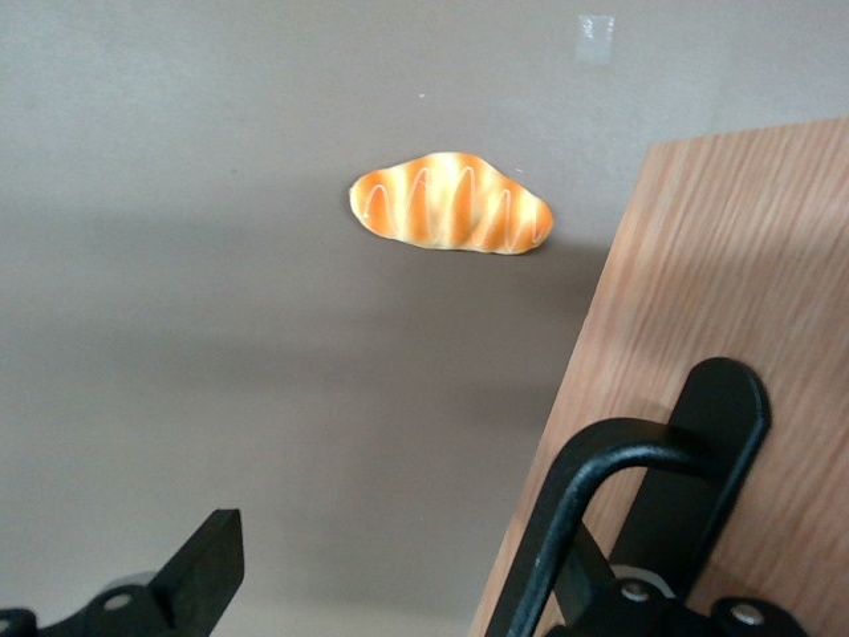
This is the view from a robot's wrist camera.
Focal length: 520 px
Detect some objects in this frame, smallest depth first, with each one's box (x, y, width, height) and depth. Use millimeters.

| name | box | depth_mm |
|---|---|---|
| wooden board with handle | [471, 118, 378, 518] | 141 |
| orange toy bread | [350, 153, 203, 102] | 321 |
| clear tape piece | [576, 15, 40, 50] | 335 |

